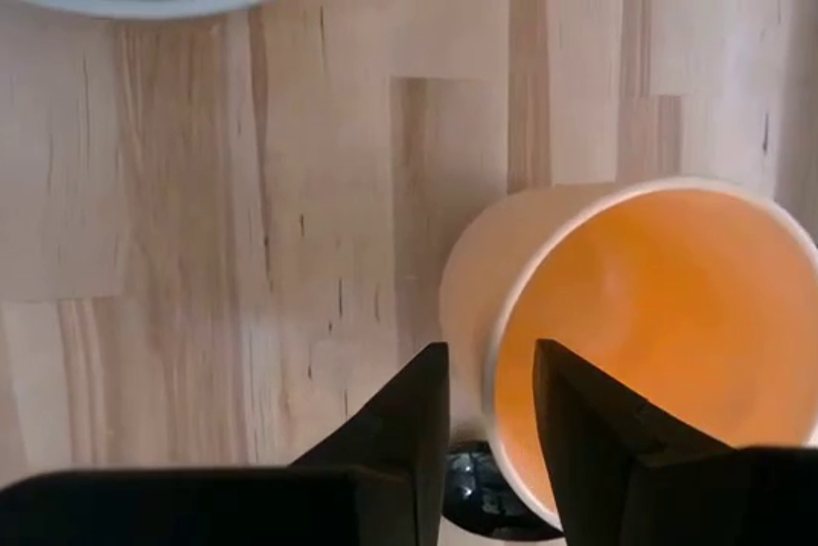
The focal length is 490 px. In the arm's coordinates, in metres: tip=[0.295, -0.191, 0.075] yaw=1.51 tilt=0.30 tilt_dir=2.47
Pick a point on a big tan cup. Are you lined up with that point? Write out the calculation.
Big tan cup: at (664, 273)
Spot straight below the gripper: (436, 301)
Offset right in the image: about 0.073 m
Offset up in the image: about 0.012 m
Image right, in the arm's axes = (cos(yaw), sin(yaw)) = (cos(1.51), sin(1.51)) = (0.061, 0.998)
Image up, in the arm's axes = (-sin(yaw), cos(yaw)) = (-0.998, 0.061)
Move = offset right * image right + offset up * image up = 0.073 * (0.061, 0.998) + 0.012 * (-0.998, 0.061) = (-0.008, 0.074) m
Target = tip + move = (0.295, -0.191) + (-0.008, 0.074) = (0.287, -0.117) m
Distance to move = sqrt((-0.008)^2 + 0.074^2) = 0.074 m
Lined up (within 0.02 m)? 0.074 >= 0.02, so no
